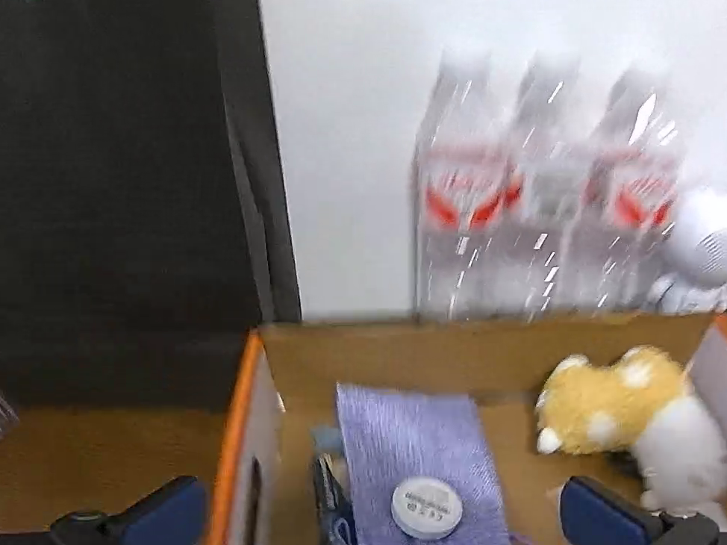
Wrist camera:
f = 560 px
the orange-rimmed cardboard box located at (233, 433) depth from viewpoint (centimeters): 28.8
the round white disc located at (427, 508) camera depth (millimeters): 310
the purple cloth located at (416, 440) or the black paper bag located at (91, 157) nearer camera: black paper bag
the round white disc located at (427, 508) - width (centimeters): 4.2
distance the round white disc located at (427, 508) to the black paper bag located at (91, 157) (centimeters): 28.8
